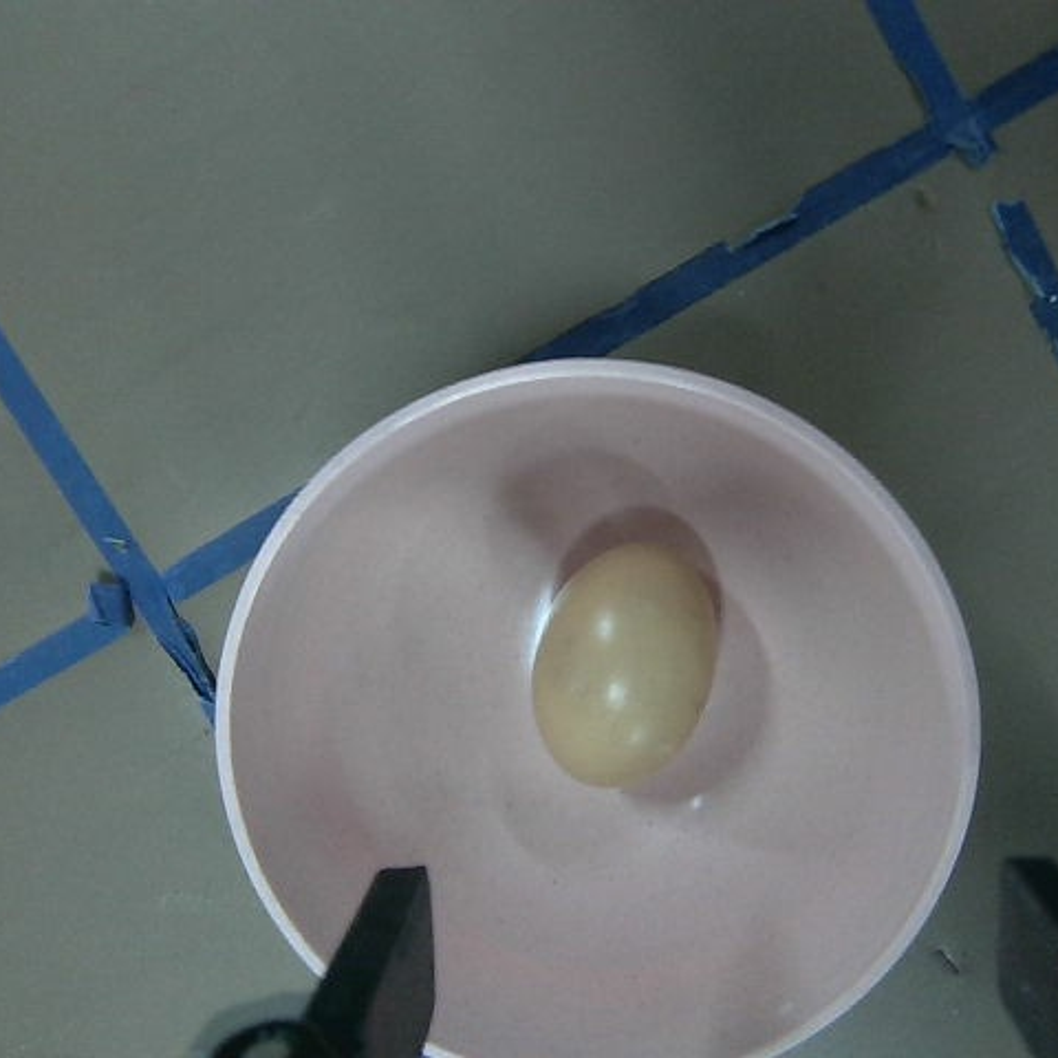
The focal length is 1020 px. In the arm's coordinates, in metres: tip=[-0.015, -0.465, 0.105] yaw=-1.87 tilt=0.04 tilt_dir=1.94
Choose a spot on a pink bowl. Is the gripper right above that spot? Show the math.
Pink bowl: pixel (708, 909)
Spot straight below the gripper: (695, 747)
Error right in the image ≈ 0.003 m
Error up in the image ≈ -0.042 m
Image right, in the arm's axes = (cos(yaw), sin(yaw)) = (cos(-1.87), sin(-1.87)) = (-0.295, -0.956)
Image up, in the arm's axes = (-sin(yaw), cos(yaw)) = (0.956, -0.295)
Move = error right * image right + error up * image up = 0.003 * (-0.295, -0.956) + (-0.042) * (0.956, -0.295) = (-0.041, 0.010) m
New position = tip + move = (-0.015, -0.465) + (-0.041, 0.010) = (-0.056, -0.455) m
Distance to move = sqrt((-0.041)^2 + 0.010^2) = 0.042 m
Lined up (within 0.02 m)? 0.042 >= 0.02, so no
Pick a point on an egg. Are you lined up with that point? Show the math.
Egg: pixel (627, 655)
Spot straight below the gripper: (695, 747)
Error right in the image ≈ -0.015 m
Error up in the image ≈ 0.022 m
Image right, in the arm's axes = (cos(yaw), sin(yaw)) = (cos(-1.87), sin(-1.87)) = (-0.295, -0.956)
Image up, in the arm's axes = (-sin(yaw), cos(yaw)) = (0.956, -0.295)
Move = error right * image right + error up * image up = -0.015 * (-0.295, -0.956) + 0.022 * (0.956, -0.295) = (0.025, 0.008) m
New position = tip + move = (-0.015, -0.465) + (0.025, 0.008) = (0.010, -0.457) m
Distance to move = sqrt(0.025^2 + 0.008^2) = 0.026 m
Lined up (within 0.02 m)? 0.026 >= 0.02, so no
